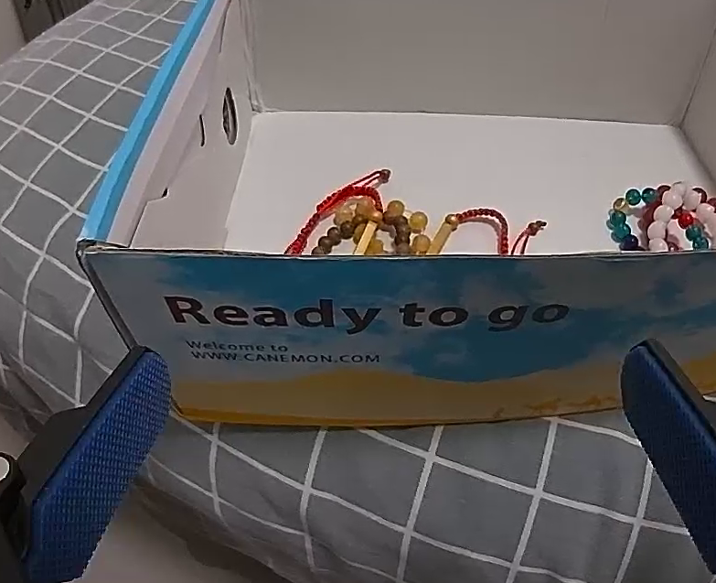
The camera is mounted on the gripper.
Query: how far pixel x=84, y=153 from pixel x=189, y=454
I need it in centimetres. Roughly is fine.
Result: 22 cm
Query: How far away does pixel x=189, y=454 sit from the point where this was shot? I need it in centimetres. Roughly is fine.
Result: 26 cm
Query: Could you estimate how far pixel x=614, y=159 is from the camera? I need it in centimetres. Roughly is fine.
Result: 35 cm
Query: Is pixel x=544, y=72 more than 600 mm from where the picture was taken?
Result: No
